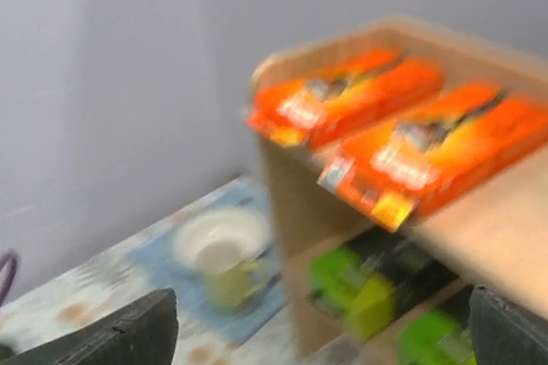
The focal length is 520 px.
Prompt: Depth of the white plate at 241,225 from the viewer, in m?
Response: The camera is 1.061 m from the white plate at 241,225.

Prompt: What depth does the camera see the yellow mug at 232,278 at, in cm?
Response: The depth is 84.6 cm.

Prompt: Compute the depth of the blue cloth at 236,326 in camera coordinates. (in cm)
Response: Roughly 88.0 cm from the viewpoint.

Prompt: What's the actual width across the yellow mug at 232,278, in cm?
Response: I'd put it at 11.6 cm.

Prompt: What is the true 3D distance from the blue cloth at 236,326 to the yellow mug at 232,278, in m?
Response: Estimated: 0.091 m.

